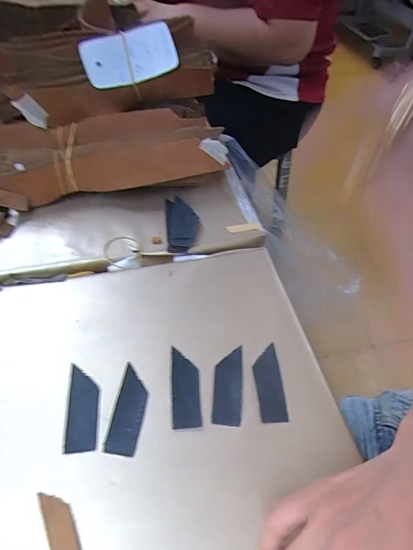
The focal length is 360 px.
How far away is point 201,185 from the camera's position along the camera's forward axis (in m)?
0.432

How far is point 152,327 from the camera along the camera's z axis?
0.317 metres

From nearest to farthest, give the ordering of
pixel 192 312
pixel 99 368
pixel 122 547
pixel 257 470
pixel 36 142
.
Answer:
pixel 122 547 → pixel 257 470 → pixel 99 368 → pixel 192 312 → pixel 36 142

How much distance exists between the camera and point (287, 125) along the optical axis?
2.753 ft

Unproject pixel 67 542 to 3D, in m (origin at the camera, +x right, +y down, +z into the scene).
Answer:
(-0.085, 0.163, 0.218)

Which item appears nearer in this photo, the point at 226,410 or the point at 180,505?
the point at 180,505

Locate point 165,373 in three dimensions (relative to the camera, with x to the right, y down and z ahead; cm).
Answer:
(-3.3, 7.9, 28.6)

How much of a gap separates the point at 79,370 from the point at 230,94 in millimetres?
676

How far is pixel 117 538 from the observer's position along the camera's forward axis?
0.726 ft

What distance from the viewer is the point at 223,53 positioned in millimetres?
687

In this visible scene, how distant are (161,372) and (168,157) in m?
0.232

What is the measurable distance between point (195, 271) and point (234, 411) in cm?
14.3

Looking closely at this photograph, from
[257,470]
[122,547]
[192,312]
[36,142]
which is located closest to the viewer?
[122,547]

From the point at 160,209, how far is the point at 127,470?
0.260 m

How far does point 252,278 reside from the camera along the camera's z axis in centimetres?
35.7

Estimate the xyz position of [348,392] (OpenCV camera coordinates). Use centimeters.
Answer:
(17.8, 14.7, 44.7)

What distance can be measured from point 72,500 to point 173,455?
0.227 ft

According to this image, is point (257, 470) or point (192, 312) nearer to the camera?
point (257, 470)

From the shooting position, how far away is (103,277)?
347 millimetres

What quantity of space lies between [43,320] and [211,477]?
7.42 inches

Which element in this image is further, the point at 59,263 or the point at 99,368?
the point at 59,263

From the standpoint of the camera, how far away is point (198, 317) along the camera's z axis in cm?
32.5

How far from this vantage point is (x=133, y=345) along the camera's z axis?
0.302 m
